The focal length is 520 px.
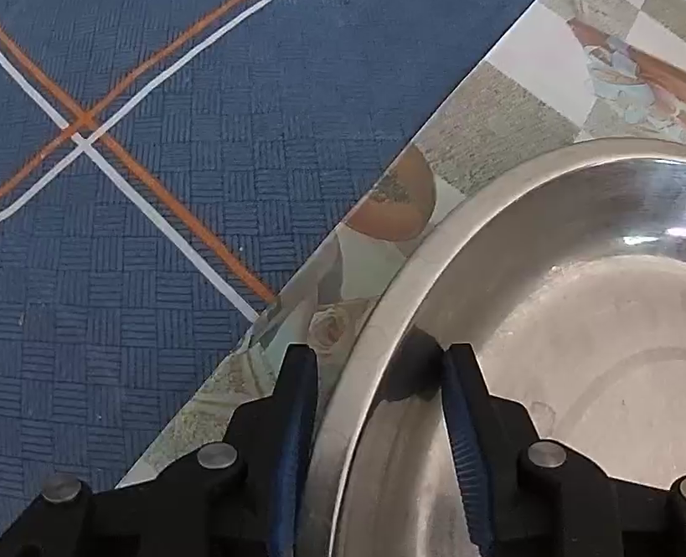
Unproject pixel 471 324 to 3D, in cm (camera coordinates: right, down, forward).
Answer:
(3.4, 1.3, 13.3)

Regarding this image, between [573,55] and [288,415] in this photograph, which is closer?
[288,415]

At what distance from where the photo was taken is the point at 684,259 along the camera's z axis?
0.153m

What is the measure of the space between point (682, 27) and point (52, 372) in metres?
0.344

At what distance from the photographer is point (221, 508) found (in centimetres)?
7.4

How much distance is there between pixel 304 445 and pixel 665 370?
119 millimetres

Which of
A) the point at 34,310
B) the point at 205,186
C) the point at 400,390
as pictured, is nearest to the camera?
the point at 400,390

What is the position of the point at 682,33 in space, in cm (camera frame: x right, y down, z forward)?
(19.7, -13.8, 22.5)

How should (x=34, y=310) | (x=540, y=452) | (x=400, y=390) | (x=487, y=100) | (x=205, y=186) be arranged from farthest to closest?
(x=487, y=100), (x=205, y=186), (x=34, y=310), (x=400, y=390), (x=540, y=452)

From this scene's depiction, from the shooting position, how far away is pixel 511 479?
76 mm

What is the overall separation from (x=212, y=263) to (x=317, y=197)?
38mm

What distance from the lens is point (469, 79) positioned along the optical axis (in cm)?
18.3

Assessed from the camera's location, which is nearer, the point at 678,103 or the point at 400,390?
the point at 400,390

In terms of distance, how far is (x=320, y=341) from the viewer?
5.52 inches

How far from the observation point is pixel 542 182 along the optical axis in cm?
12.6

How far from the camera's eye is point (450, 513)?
11.9cm

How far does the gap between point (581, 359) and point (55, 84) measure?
20.6cm

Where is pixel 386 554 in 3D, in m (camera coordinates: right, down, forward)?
(0.009, 0.065, 0.109)

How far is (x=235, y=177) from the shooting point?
0.512 feet

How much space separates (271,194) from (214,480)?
9.8 centimetres

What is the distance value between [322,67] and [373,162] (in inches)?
1.79

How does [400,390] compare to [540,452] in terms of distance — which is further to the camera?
[400,390]

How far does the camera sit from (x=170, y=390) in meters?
0.130
